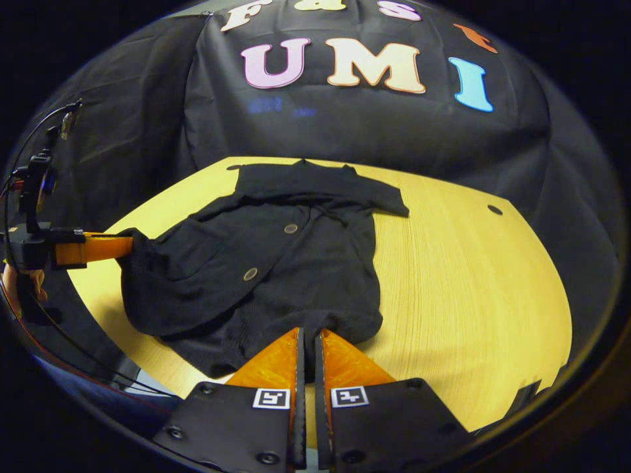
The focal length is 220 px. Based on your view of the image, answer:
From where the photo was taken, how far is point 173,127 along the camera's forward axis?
2.547 ft

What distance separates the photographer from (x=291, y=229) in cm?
34.9

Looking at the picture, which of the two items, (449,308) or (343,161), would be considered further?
(343,161)

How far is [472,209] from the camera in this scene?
0.45 metres

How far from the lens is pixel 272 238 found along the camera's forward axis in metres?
0.32

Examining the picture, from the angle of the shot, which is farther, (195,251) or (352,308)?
(195,251)

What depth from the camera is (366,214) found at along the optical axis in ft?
1.23

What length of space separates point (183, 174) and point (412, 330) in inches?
47.31

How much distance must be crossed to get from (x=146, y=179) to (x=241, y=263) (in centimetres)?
98.0

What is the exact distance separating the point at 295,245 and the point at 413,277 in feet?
0.57

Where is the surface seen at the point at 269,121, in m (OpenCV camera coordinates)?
(-0.174, -0.532, 0.743)

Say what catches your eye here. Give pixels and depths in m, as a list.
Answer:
- yellow table (465,283): 0.252 m

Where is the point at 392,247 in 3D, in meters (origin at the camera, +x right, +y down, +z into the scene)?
(0.118, 0.017, 0.315)

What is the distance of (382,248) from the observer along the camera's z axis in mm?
314

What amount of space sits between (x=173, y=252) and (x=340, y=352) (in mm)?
306

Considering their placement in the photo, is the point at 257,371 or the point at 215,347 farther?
the point at 215,347

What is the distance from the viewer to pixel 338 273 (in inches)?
10.55

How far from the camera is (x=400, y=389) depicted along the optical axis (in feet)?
0.19
